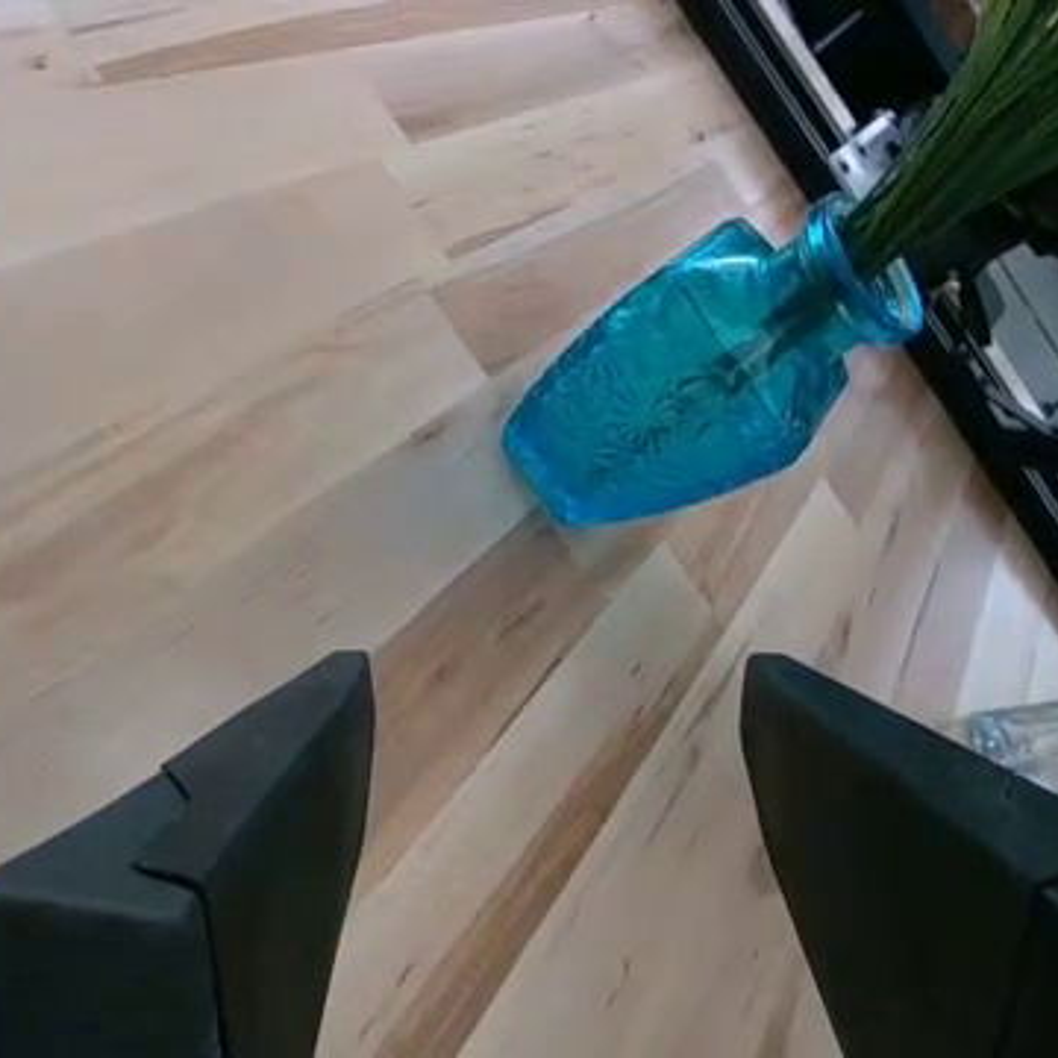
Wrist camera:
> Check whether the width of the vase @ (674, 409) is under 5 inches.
Yep
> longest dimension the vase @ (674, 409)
4.9 inches, roughly.
